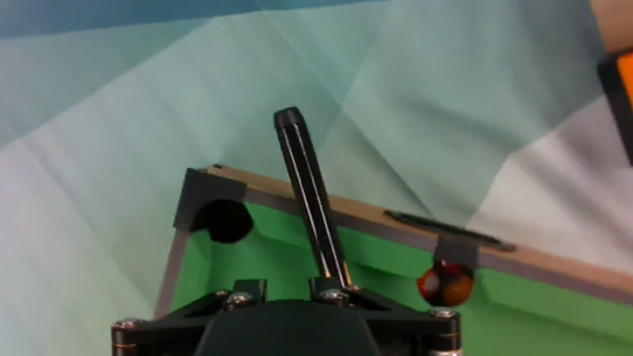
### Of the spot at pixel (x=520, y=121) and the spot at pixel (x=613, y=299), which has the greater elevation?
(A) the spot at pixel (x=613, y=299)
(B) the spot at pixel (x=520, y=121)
(A) the spot at pixel (x=613, y=299)

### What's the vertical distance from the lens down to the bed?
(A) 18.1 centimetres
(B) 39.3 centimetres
(B) 39.3 centimetres

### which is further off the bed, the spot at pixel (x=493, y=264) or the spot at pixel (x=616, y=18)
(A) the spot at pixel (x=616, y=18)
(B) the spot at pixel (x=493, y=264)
(B) the spot at pixel (x=493, y=264)

